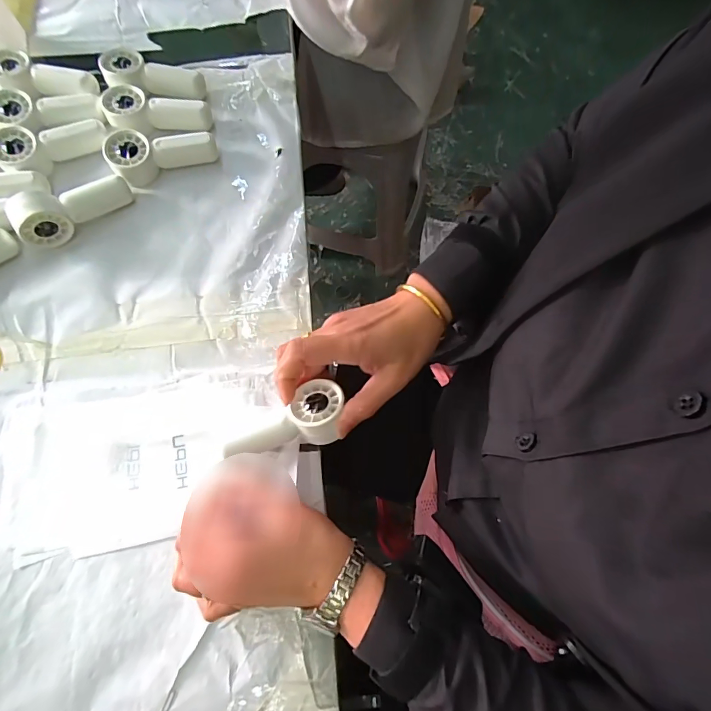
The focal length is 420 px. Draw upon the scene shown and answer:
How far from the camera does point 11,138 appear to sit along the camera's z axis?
1.426 feet

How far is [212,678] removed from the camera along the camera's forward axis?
326 mm

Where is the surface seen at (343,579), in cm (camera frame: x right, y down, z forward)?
(-0.8, 15.3, 28.3)

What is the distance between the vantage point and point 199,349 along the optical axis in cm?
40.7

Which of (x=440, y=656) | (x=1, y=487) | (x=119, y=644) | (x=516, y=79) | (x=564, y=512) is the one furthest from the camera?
(x=516, y=79)

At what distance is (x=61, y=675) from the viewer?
1.064 feet

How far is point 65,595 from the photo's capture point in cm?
34.1

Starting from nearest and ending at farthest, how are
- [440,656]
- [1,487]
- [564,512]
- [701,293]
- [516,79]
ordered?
[701,293], [564,512], [440,656], [1,487], [516,79]

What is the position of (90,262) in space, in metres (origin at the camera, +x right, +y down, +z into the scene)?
(-0.269, -0.095, 0.421)

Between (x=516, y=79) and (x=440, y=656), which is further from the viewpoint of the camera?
(x=516, y=79)

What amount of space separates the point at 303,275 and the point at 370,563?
277 millimetres

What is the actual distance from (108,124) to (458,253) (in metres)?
0.420

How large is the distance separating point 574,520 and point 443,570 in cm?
17.1

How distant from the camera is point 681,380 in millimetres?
164

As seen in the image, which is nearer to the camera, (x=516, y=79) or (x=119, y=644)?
(x=119, y=644)

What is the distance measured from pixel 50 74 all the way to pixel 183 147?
0.182 m

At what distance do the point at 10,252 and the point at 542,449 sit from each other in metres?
0.510

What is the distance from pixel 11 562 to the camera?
345 mm

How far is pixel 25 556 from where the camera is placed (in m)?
0.347

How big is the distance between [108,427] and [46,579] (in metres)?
0.128

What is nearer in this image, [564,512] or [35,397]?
[564,512]

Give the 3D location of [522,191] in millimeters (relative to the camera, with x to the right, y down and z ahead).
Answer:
(145, -143, 361)

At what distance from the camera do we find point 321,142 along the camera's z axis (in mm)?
803
